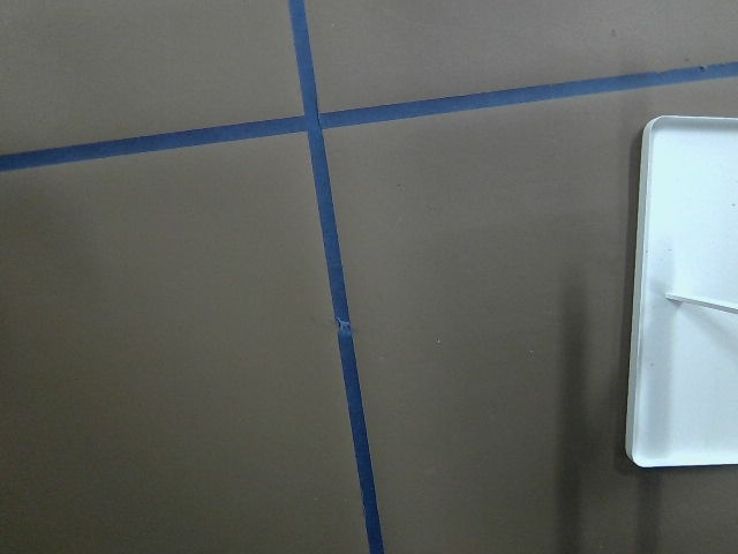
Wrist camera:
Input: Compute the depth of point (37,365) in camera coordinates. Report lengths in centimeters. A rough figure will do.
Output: approx. 35 centimeters
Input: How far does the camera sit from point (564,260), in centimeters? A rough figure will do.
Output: approx. 37 centimeters
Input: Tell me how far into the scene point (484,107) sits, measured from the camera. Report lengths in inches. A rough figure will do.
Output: approx. 14 inches
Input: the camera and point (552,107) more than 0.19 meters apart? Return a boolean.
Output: true
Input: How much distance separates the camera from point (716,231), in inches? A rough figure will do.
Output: approx. 15 inches
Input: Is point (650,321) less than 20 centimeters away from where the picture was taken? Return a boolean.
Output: false
